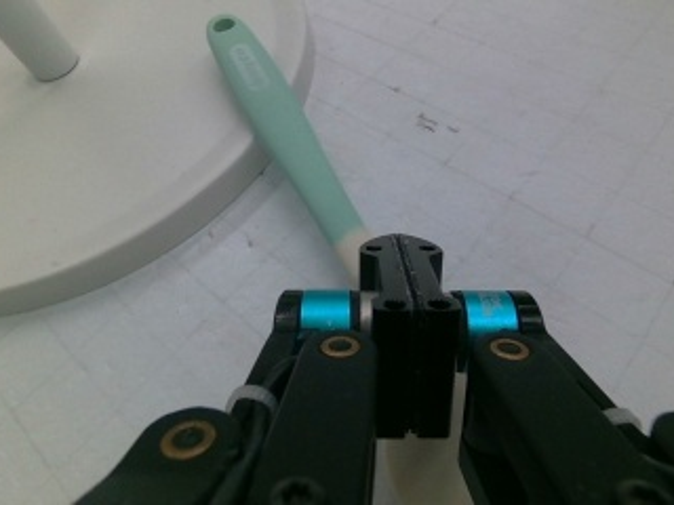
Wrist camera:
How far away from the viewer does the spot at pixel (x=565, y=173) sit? 142mm.
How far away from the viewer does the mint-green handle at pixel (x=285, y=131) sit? 145mm.
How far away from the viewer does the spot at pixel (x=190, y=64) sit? 175mm.
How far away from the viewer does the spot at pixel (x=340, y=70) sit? 180mm.
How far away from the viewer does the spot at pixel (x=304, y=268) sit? 137mm.
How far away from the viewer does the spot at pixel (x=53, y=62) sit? 177mm.
